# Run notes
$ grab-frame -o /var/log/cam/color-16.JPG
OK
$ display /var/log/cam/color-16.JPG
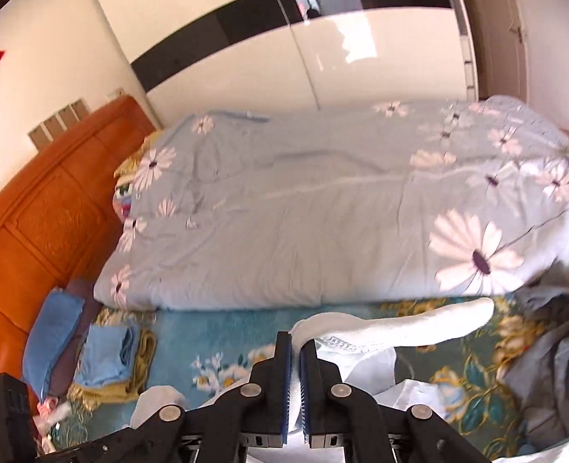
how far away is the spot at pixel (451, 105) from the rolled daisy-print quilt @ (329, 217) 0.949 meters
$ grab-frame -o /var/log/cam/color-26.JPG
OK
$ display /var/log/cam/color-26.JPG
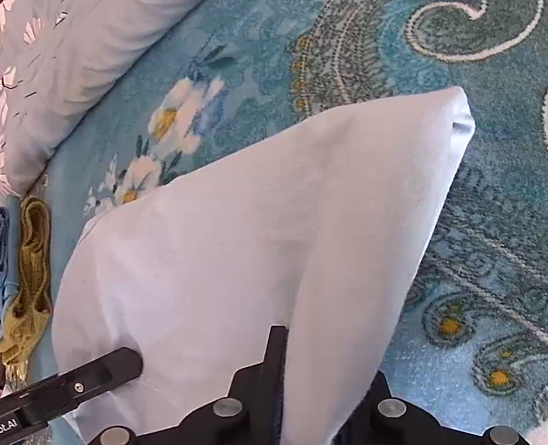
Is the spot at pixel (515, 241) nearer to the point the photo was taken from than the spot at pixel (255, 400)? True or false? False
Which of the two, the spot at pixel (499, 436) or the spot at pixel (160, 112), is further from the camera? The spot at pixel (160, 112)
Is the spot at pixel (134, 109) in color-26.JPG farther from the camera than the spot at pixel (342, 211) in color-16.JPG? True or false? False
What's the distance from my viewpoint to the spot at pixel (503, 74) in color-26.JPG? 0.124 meters
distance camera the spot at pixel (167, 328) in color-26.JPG 0.178 meters
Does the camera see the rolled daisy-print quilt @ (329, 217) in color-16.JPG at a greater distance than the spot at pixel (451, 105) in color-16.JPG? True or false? False
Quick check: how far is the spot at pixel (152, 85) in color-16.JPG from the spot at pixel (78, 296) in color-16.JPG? 1.461 meters
